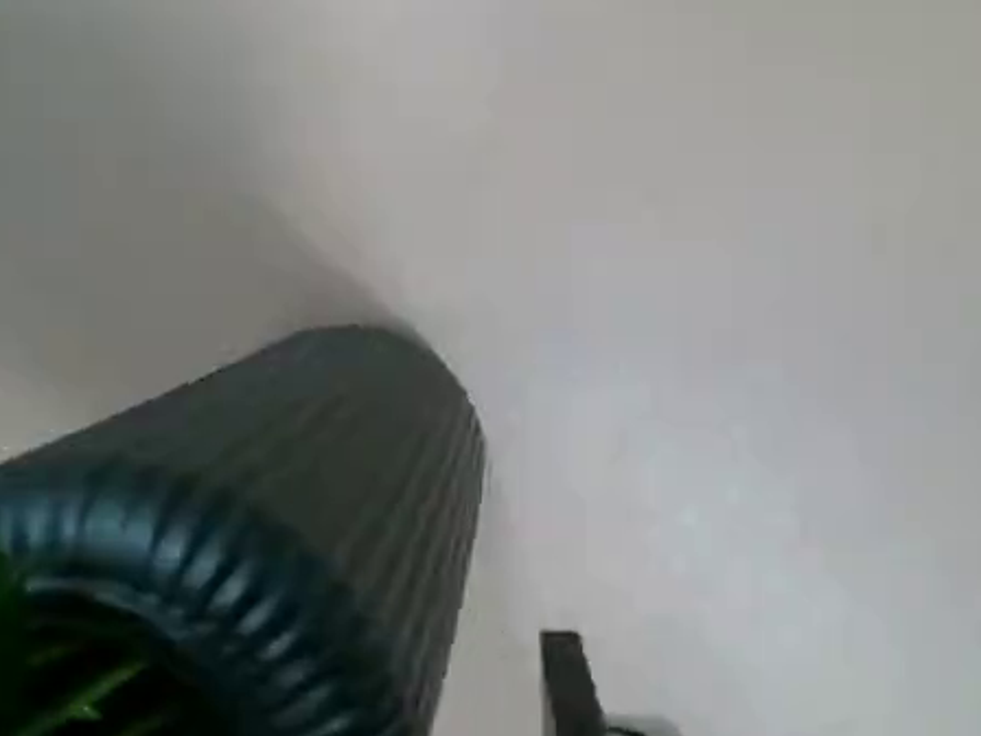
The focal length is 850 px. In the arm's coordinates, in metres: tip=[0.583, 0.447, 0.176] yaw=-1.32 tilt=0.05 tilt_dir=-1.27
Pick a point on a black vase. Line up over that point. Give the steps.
Black vase: pixel (277, 515)
Spot straight below the gripper: (425, 659)
Gap right in the picture ≈ -0.024 m
Gap up in the picture ≈ 0.031 m
Picture right, in the arm's axes = (cos(yaw), sin(yaw)) = (cos(-1.32), sin(-1.32)) = (0.248, -0.969)
Picture up, in the arm's axes = (-sin(yaw), cos(yaw)) = (0.969, 0.248)
Move = gap right · picture right + gap up · picture up = -0.024 · (0.248, -0.969) + 0.031 · (0.969, 0.248) = (0.024, 0.031) m
Target = tip + move = (0.583, 0.447) + (0.024, 0.031) = (0.607, 0.478) m
Distance to move = √(0.024² + 0.031²) = 0.039 m
Already lined up (within 0.02 m)? 0.039 ≥ 0.02, so no
